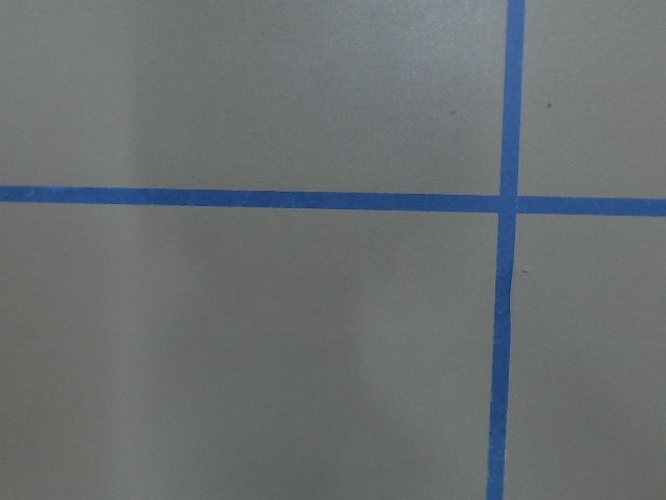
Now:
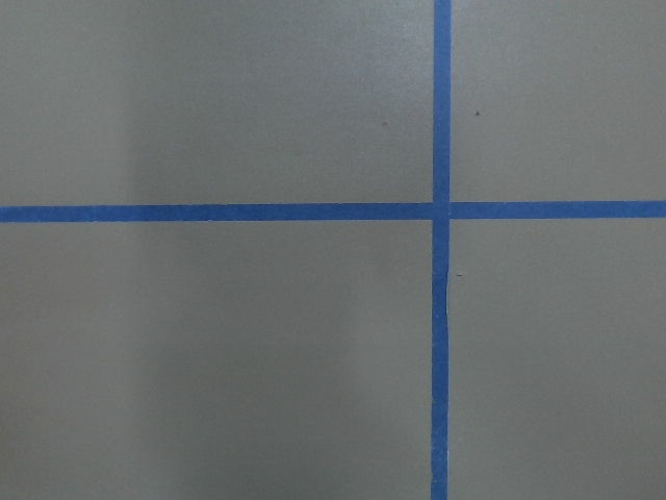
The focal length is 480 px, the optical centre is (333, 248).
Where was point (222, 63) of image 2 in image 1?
[286, 46]
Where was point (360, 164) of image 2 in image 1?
[426, 153]
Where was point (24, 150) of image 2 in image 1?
[81, 131]
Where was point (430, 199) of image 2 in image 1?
[497, 192]
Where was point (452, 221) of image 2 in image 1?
[519, 215]
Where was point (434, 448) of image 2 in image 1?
[492, 447]
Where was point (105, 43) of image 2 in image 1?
[167, 22]
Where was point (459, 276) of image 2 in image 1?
[524, 272]
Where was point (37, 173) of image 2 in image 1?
[94, 154]
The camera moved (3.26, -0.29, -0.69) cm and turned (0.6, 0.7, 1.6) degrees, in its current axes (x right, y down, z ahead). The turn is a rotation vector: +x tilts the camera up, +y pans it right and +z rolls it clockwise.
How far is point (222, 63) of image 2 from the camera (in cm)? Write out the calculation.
Same point in image 1: (286, 46)
Lens distortion: small
With the camera's turn undone = (286, 46) rotated by (-0.6, -0.7, -1.6) degrees = (275, 53)
Disparity in x = 275 - 222 = 53 px
Pixels from centre = 275 - 333 = -58 px
Depth = (focal length × move right - pixels from centre × move ahead) / disparity = (480 × 3.26 - (-58) × (-0.69)) / 53 = (1564.8 - 40.02) / 53 = 1524.78 / 53 = 28.8 cm
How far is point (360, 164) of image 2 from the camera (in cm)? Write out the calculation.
Same point in image 1: (426, 153)
Lens distortion: small
With the camera's turn undone = (426, 153) rotated by (-0.6, -0.7, -1.6) degrees = (417, 156)
Disparity in x = 417 - 360 = 57 px
Pixels from centre = 417 - 333 = 84 px
Depth = (focal length × move right - pixels from centre × move ahead) / disparity = (480 × 3.26 - 84 × (-0.69)) / 57 = (1564.8 - (-57.96)) / 57 = 1622.76 / 57 = 28.5 cm
